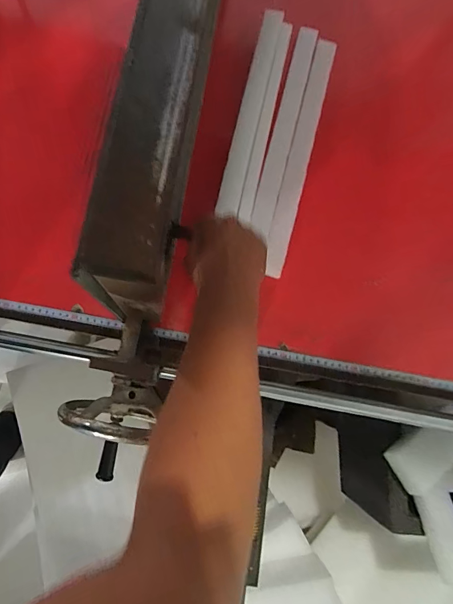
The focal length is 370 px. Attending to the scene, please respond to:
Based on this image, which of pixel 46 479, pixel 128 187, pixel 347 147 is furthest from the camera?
pixel 46 479

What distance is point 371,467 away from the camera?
81.1 centimetres

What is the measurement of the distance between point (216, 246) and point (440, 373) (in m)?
0.386

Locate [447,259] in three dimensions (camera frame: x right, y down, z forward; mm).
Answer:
(320, -71, 595)

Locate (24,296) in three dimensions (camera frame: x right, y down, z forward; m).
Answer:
(-0.291, -0.011, 0.490)

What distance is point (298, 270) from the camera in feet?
1.837

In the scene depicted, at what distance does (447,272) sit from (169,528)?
54.1cm

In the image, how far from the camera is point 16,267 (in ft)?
1.661

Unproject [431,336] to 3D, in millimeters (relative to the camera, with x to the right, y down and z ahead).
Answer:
(281, 41, 574)

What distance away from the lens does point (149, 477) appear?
9.81 inches

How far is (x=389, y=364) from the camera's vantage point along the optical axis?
0.561 metres

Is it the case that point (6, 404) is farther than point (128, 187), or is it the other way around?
point (6, 404)

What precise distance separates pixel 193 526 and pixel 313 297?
1.288ft

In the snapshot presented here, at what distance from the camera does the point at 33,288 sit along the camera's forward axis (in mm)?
498

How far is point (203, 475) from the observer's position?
0.797ft

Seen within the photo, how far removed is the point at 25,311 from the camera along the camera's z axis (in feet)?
1.606

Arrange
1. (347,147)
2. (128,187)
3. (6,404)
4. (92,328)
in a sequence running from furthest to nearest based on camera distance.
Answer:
1. (6,404)
2. (347,147)
3. (92,328)
4. (128,187)

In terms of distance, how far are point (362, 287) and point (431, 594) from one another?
2.611 ft

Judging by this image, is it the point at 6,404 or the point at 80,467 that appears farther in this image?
the point at 6,404

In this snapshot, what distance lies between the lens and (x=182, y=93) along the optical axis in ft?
0.821

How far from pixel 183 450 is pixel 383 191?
51.8 cm

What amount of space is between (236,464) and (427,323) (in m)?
0.435

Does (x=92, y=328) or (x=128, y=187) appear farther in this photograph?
(x=92, y=328)
